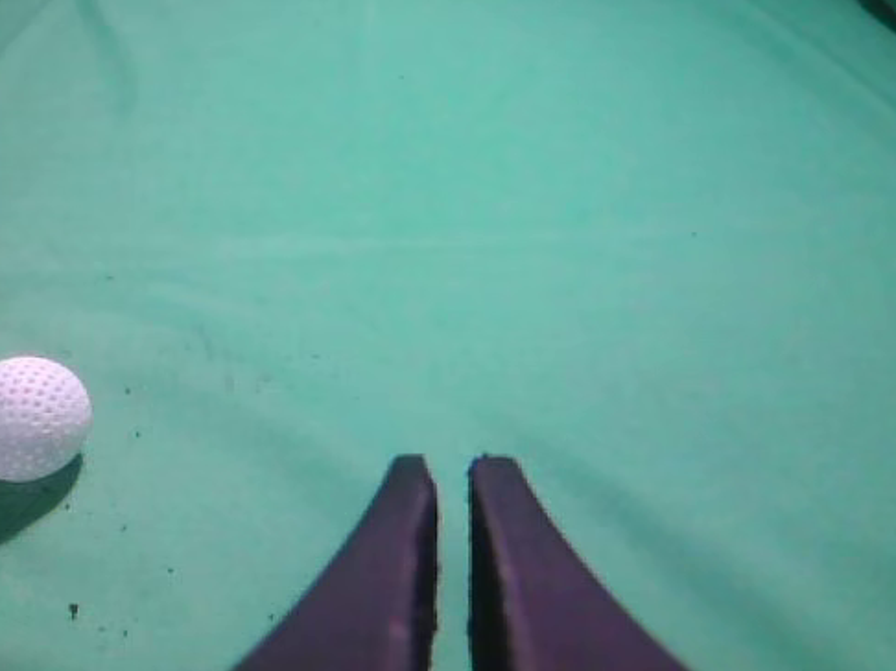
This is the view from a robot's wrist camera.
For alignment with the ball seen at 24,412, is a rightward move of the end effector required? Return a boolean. False
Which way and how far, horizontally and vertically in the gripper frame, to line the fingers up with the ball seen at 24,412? It's 12.3 centimetres to the left and 8.1 centimetres down in the gripper's frame.
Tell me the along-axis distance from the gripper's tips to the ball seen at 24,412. Something like 13.2 centimetres.
